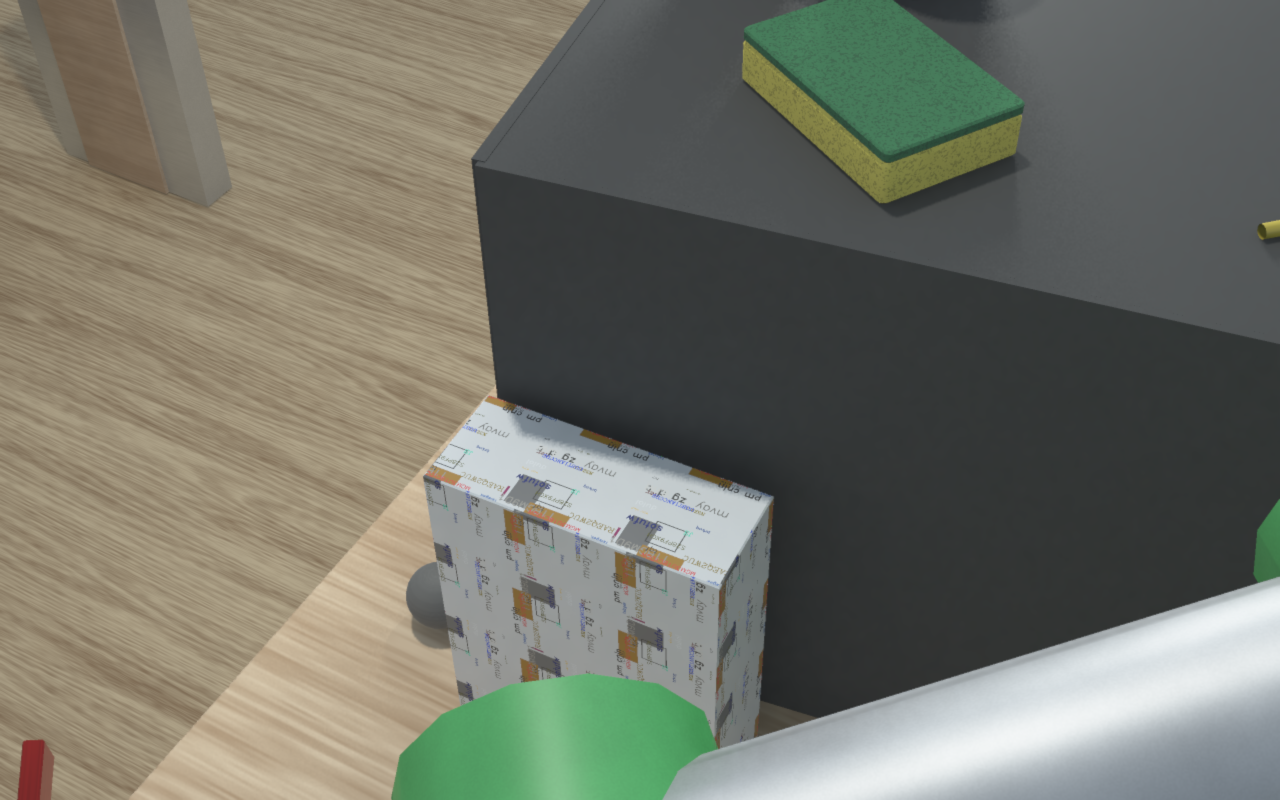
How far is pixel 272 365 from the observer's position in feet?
7.638

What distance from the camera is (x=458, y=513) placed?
2.518 feet

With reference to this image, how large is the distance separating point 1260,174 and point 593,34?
1.041ft

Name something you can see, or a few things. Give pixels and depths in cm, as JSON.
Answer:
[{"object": "box", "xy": [598, 565], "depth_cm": 74.1}]

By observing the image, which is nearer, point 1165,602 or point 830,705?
point 1165,602

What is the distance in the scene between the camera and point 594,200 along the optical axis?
694 mm

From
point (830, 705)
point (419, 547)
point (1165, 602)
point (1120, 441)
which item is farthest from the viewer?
point (419, 547)

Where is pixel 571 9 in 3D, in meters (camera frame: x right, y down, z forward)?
(-0.130, -0.742, 3.015)

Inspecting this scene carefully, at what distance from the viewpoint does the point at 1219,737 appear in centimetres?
41.2

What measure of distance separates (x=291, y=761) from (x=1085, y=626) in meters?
0.435

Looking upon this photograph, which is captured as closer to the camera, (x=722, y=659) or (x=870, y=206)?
(x=870, y=206)

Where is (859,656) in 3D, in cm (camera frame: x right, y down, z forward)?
(11.7, 13.7, 84.6)

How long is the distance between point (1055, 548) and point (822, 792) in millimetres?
347

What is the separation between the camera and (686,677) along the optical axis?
0.769m

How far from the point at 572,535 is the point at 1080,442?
0.232m

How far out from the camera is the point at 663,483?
0.754 metres

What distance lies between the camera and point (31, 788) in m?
0.441

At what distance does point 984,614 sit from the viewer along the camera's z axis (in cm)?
78.7
